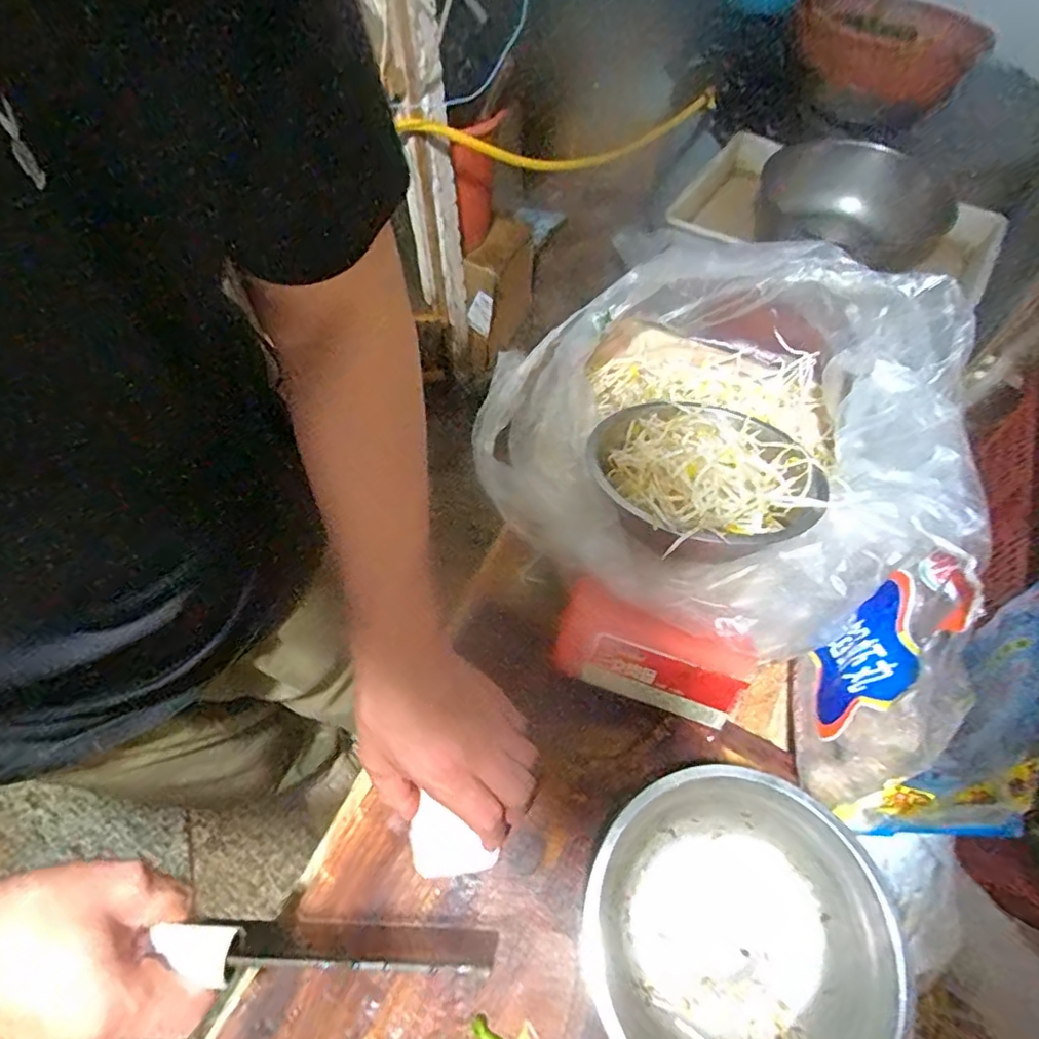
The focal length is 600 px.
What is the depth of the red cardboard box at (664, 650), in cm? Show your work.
Endpoints: (560, 620), (743, 693)
Physical size: about 15.0 cm
Apparent size = sqrt((743 - 560)^2 + (693 - 620)^2) = 197 px
Depth = focal length * physical size / apparent size = 600 * 15.0 / 197 = 45.7 cm
